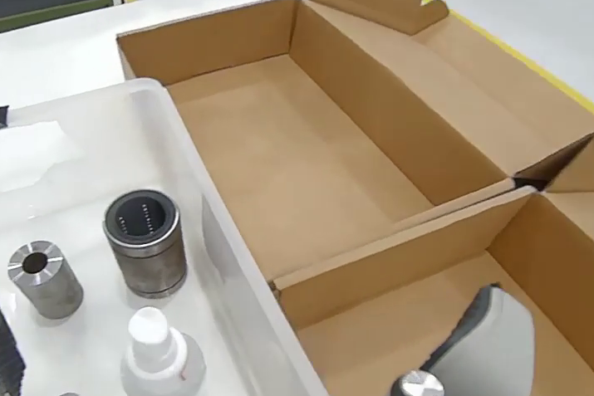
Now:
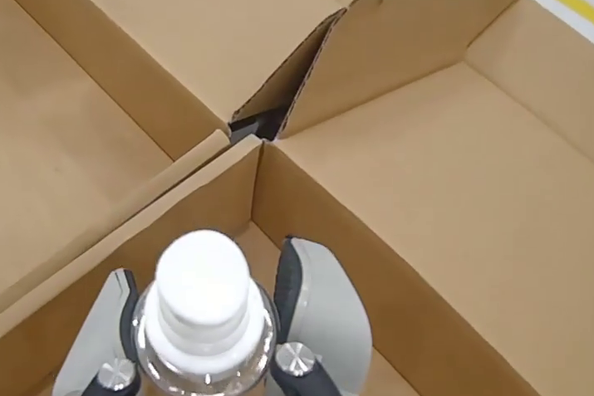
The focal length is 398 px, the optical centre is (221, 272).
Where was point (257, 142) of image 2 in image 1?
[531, 190]
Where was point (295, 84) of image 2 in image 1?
[557, 166]
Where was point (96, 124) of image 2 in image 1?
[375, 168]
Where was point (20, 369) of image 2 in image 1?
[353, 288]
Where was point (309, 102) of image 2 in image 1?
[565, 177]
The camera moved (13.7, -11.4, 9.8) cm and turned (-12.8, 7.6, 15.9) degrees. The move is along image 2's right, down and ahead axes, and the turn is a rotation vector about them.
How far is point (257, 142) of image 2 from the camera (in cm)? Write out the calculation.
Same point in image 1: (531, 190)
Lens distortion: too large to triangulate
Estimated depth ≈ 16.9 cm
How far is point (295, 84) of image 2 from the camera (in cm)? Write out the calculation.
Same point in image 1: (557, 166)
Lens distortion: too large to triangulate
Estimated depth ≈ 16.9 cm
